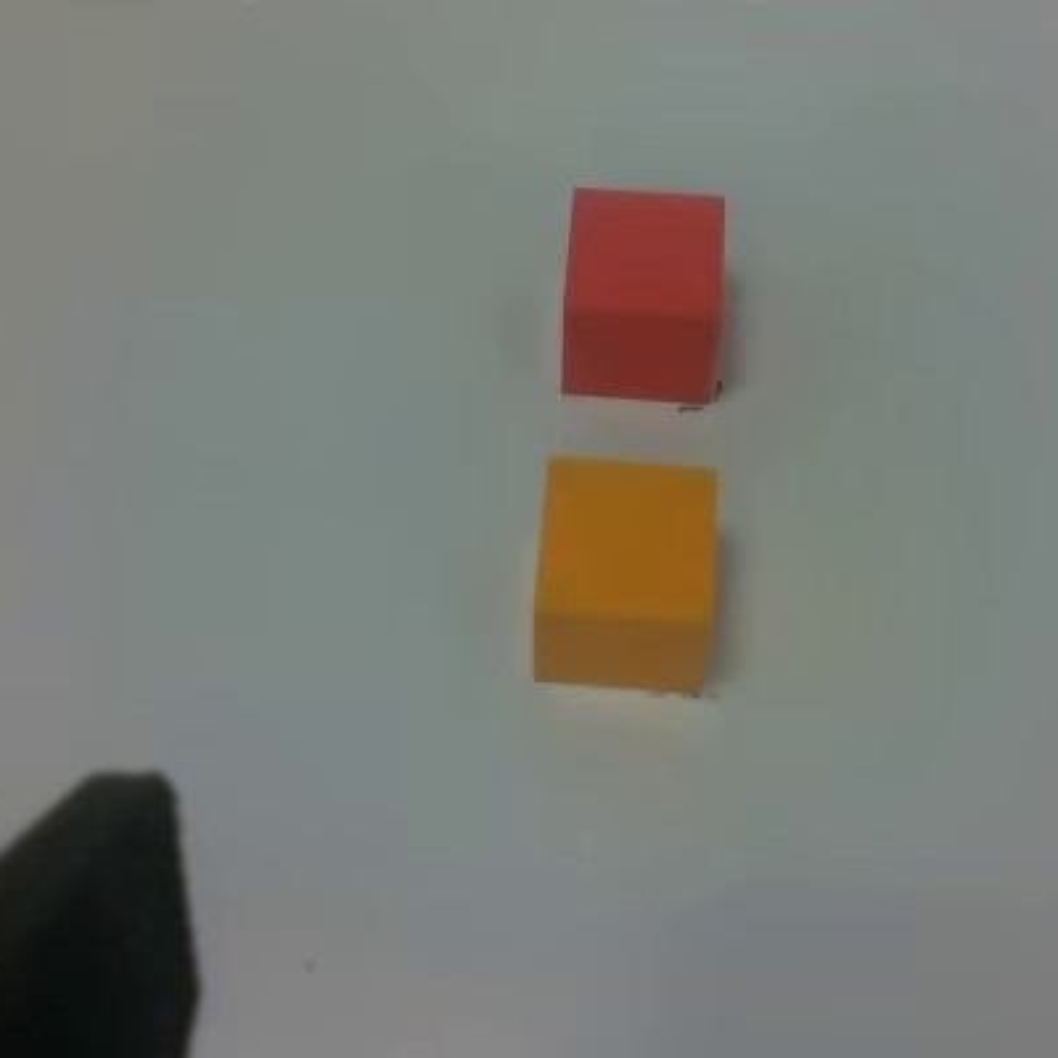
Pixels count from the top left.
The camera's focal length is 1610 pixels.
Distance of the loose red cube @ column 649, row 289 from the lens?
About 16.2 in

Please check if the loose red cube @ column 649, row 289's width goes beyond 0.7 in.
Yes

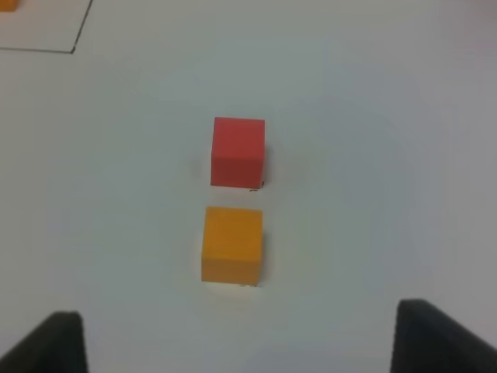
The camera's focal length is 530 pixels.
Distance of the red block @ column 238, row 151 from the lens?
About 16.1 in

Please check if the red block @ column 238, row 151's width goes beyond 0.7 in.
Yes

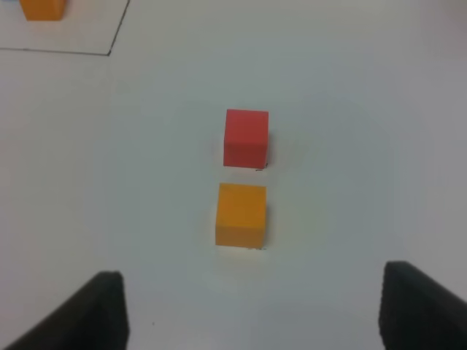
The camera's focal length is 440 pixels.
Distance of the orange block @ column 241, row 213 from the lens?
About 14.4 in

